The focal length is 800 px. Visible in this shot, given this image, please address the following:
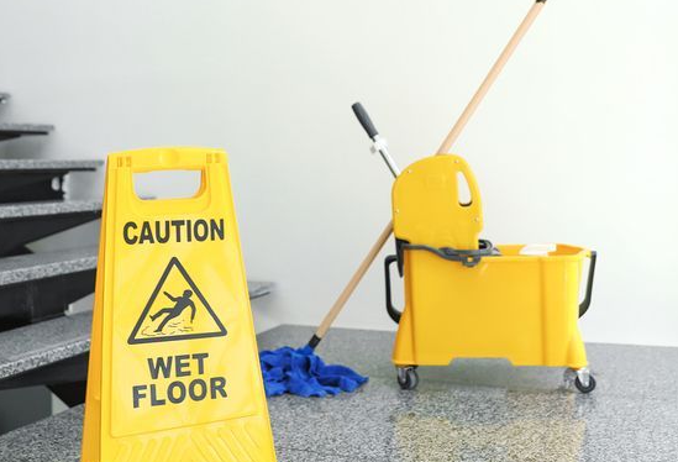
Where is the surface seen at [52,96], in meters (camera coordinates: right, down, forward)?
(-1.24, -0.58, 3.42)

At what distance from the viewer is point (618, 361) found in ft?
7.96

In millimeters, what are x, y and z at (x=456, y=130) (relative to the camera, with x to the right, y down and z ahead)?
(329, -283, 2227)

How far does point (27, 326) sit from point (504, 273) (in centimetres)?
137

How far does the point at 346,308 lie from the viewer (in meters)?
2.96

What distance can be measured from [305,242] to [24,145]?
54.5 inches

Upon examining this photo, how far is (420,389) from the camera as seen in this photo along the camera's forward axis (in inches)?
84.2

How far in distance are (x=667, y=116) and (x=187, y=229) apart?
1770 millimetres

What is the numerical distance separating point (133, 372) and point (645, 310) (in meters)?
1.84

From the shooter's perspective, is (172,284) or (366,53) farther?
(366,53)

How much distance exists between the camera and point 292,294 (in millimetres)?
3049

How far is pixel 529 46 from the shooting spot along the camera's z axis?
268 cm

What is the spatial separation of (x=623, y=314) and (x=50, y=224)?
1.95m

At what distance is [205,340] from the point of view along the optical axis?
143cm

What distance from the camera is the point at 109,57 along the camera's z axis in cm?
331

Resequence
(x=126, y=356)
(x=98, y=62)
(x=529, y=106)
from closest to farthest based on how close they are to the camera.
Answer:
(x=126, y=356), (x=529, y=106), (x=98, y=62)

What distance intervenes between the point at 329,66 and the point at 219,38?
1.59 ft

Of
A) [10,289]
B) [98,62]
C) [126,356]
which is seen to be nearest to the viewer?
[126,356]

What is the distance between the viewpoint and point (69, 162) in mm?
3068

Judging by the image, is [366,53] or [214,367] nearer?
[214,367]

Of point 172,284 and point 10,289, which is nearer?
point 172,284

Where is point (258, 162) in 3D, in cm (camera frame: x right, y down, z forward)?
(-31, -27, 306)

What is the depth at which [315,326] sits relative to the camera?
9.84 feet
